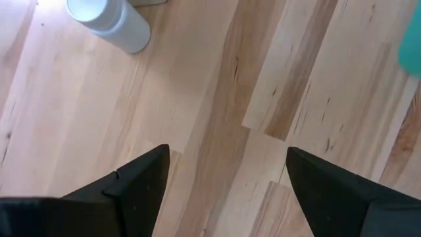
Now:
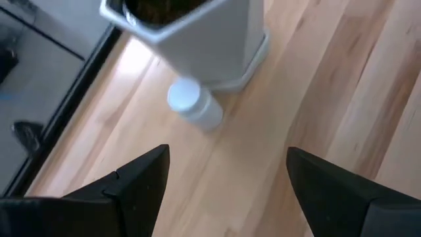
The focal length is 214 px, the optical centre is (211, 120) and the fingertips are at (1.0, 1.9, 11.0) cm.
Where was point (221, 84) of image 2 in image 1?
out of view
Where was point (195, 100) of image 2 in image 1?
[103, 6]
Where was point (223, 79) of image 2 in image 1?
out of view
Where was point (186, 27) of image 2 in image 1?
out of view
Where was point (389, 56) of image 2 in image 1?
out of view
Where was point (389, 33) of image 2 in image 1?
out of view
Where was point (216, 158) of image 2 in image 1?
[150, 82]
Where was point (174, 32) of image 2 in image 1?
out of view
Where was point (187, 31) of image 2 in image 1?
out of view
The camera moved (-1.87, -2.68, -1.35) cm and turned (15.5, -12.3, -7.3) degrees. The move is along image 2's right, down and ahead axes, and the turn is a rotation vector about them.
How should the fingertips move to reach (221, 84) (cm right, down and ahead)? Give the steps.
In image 1: out of view, so can't triangulate
Estimated depth: about 24.6 cm
Right of the camera = (x - centre x) * depth / focal length = (221 - 211) * 24.6 / 214 = 1.1 cm
Down from the camera = (y - centre y) * depth / focal length = (84 - 120) * 24.6 / 214 = -4.1 cm
From the fingertips = (right, down, depth) - fingertips = (1.1, -4.1, 24.6) - (1.0, 1.9, 11.0) = (0.1, -6.0, 13.6) cm
Between the fingers? no
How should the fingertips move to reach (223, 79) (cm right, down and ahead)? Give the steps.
In image 1: out of view, so can't triangulate
Estimated depth: about 24.0 cm
Right of the camera = (x - centre x) * depth / focal length = (223 - 211) * 24.0 / 214 = 1.3 cm
Down from the camera = (y - centre y) * depth / focal length = (79 - 120) * 24.0 / 214 = -4.6 cm
From the fingertips = (right, down, depth) - fingertips = (1.3, -4.6, 24.0) - (1.0, 1.9, 11.0) = (0.3, -6.5, 13.0) cm
Between the fingers? no
